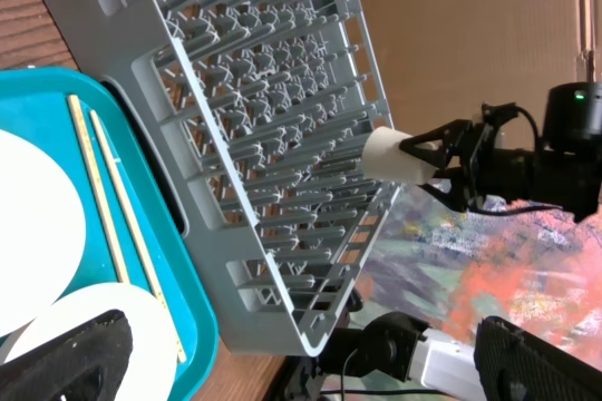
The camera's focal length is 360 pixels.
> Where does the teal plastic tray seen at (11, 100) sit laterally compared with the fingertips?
left by 210 mm
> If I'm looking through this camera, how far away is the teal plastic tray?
258 mm
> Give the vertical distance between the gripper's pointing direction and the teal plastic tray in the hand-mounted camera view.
up by 24 mm
